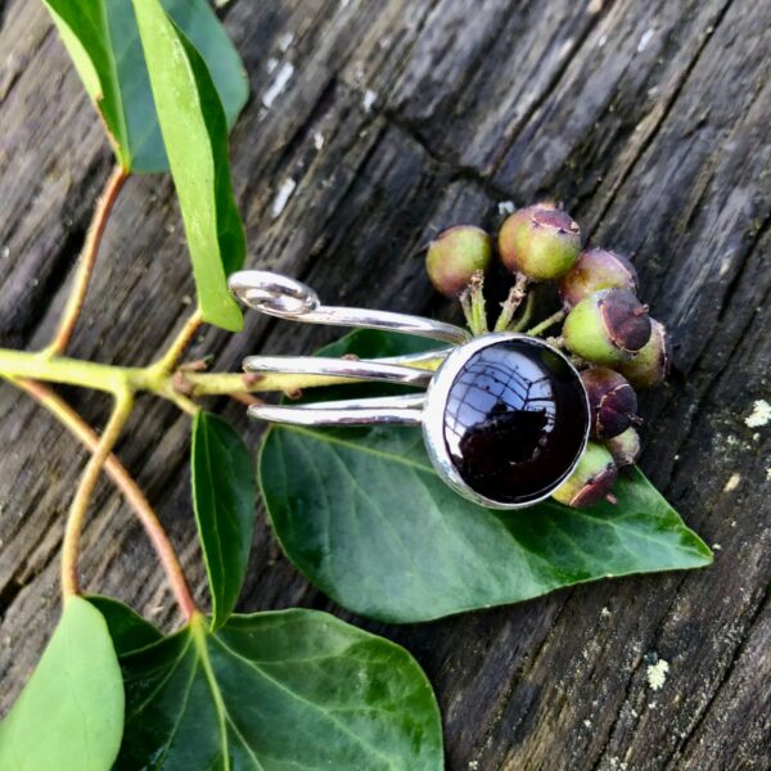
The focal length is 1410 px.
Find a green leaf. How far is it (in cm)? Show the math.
Pixel: (441, 532)
Edge pixels: (264, 494), (707, 563)
Size in pixels = sqrt((707 - 264)^2 + (563 - 494)^2) = 448 px
Physical size: about 4.6 cm
Depth = focal length * physical size / size in pixels = 1410 * 4.6 / 448 = 14.5 cm
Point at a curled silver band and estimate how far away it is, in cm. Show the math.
Pixel: (312, 309)
Edge pixels: (228, 283), (469, 339)
Size in pixels = sqrt((469 - 228)^2 + (339 - 283)^2) = 247 px
Physical size: about 2.3 cm
Depth = focal length * physical size / size in pixels = 1410 * 2.3 / 247 = 13.1 cm
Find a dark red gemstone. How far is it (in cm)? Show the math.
Pixel: (515, 420)
Edge pixels: (505, 503), (526, 339)
Size in pixels = sqrt((526 - 505)^2 + (503 - 339)^2) = 165 px
Physical size: about 1.5 cm
Depth = focal length * physical size / size in pixels = 1410 * 1.5 / 165 = 12.8 cm
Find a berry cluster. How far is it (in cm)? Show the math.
Pixel: (582, 316)
Edge pixels: (503, 224), (639, 450)
Size in pixels = sqrt((639 - 503)^2 + (450 - 224)^2) = 264 px
Physical size: about 2.5 cm
Depth = focal length * physical size / size in pixels = 1410 * 2.5 / 264 = 13.4 cm
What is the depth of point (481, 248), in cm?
13.9
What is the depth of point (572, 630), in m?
0.15
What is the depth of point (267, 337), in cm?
15.5
